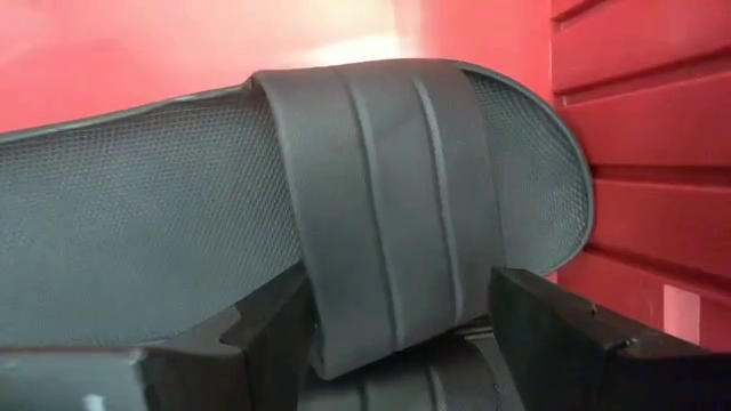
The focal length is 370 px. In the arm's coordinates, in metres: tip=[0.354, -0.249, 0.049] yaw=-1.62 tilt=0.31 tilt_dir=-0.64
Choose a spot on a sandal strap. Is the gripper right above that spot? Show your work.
Sandal strap: pixel (394, 206)
Going straight down, the gripper lands at: (401, 269)
Gap right in the image ≈ -0.005 m
Gap up in the image ≈ 0.020 m
Image right, in the arm's axes = (cos(yaw), sin(yaw)) = (cos(-1.62), sin(-1.62)) = (-0.049, -0.999)
Image up, in the arm's axes = (-sin(yaw), cos(yaw)) = (0.999, -0.049)
Move = gap right × image right + gap up × image up = -0.005 × (-0.049, -0.999) + 0.020 × (0.999, -0.049) = (0.020, 0.004) m
New position = tip + move = (0.354, -0.249) + (0.020, 0.004) = (0.374, -0.245) m
Distance to move = √(0.020² + 0.004²) = 0.02040 m
Lined up (within 0.02 m)? 0.02040 ≥ 0.02, so no
